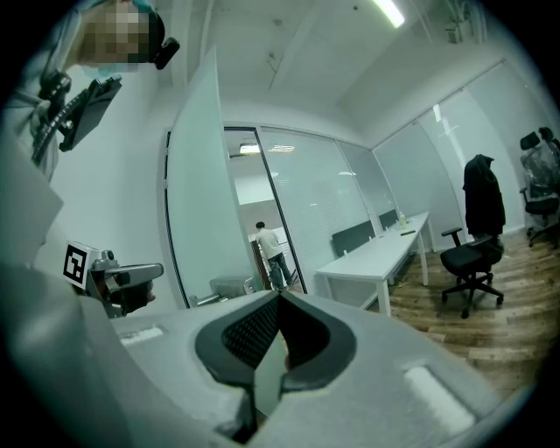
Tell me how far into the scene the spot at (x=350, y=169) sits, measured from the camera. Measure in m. 1.653m
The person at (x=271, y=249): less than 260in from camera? yes
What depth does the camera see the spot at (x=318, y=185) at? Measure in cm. 132.3cm
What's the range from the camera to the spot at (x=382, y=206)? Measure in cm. 178.0cm
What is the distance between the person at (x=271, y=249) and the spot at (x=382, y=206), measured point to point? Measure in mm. 2149mm
